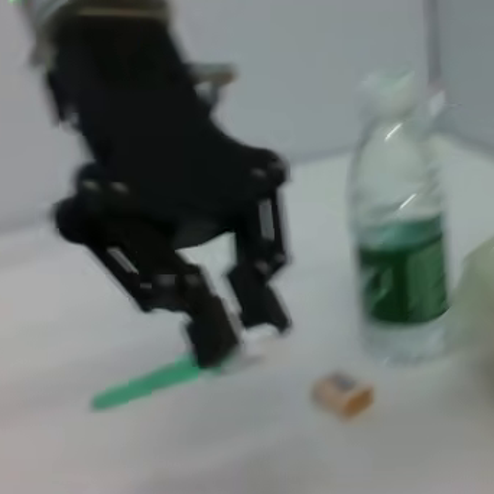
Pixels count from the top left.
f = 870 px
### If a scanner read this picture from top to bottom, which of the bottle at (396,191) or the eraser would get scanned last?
the eraser

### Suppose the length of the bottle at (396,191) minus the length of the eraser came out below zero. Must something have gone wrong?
yes

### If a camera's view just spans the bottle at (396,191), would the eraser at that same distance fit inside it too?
yes

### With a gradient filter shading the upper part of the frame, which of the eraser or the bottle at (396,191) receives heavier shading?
the bottle

